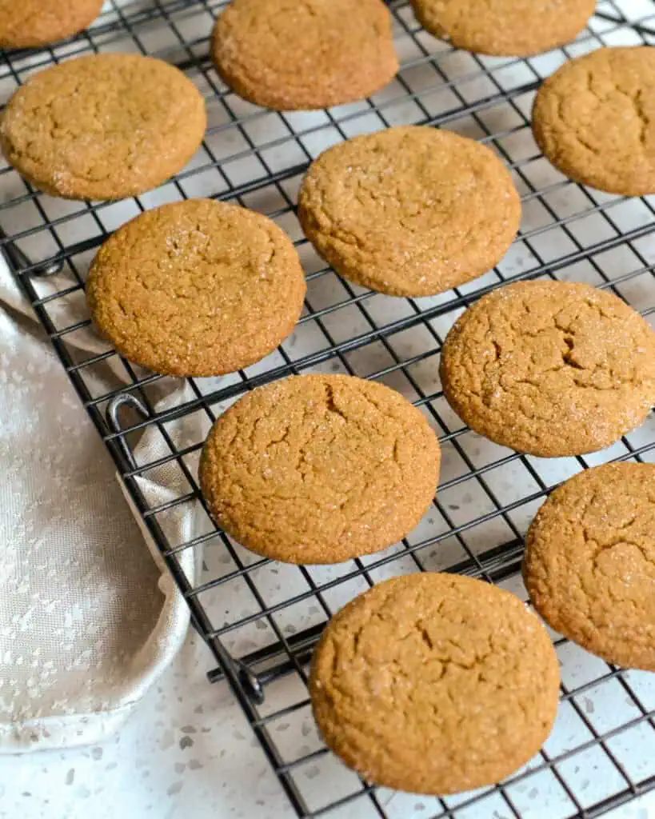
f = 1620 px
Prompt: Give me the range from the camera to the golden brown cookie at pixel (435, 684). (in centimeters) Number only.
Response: 48.1

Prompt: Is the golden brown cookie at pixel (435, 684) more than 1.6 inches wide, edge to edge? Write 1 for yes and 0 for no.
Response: 1

